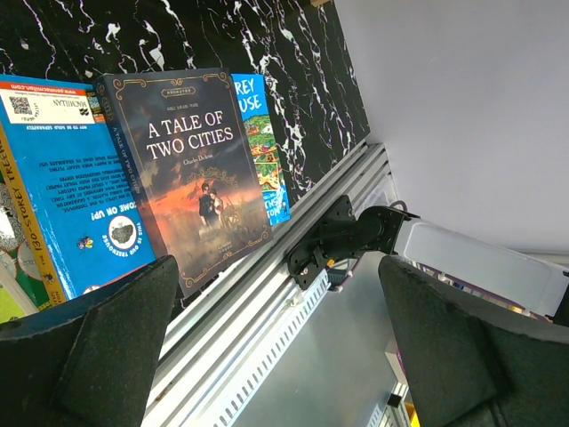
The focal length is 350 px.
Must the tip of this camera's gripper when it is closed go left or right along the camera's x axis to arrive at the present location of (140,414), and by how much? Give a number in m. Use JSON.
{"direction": "left", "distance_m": 0.044}

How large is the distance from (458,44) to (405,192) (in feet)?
1.10

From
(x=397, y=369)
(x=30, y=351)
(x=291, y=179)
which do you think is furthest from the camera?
(x=397, y=369)

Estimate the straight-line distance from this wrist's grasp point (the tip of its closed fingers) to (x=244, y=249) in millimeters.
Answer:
261

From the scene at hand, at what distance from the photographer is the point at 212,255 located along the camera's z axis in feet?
1.21

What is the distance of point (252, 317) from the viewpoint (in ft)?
1.55

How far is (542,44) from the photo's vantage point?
1.789 ft

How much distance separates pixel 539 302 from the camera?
0.38 m

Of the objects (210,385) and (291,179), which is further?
(291,179)

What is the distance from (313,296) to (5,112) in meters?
0.47

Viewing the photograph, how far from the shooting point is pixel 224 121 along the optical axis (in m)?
0.38

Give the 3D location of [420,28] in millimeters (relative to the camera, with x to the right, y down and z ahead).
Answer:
(242, -337, 615)

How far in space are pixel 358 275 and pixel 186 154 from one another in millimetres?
462

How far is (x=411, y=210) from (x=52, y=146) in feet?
2.53

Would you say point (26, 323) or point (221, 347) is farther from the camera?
point (221, 347)

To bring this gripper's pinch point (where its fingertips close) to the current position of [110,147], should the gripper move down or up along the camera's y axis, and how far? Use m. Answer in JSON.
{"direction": "up", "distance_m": 0.080}

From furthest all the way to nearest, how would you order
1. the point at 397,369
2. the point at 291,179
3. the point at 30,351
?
the point at 397,369 > the point at 291,179 > the point at 30,351

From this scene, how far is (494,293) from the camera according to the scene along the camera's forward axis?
1.336 feet

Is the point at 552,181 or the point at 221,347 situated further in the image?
the point at 552,181

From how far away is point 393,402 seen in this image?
0.80 meters

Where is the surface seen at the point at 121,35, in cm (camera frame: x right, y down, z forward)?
(-16.5, -18.2, 34.3)

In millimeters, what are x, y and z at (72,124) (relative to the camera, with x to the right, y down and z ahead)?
(-170, -74, 272)

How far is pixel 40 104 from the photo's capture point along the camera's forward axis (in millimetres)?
252

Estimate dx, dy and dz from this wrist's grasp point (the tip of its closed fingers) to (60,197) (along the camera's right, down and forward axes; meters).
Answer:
(-0.165, -0.033, 0.106)

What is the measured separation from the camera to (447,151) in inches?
28.51

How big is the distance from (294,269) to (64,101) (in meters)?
0.36

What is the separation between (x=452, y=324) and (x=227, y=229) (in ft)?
1.04
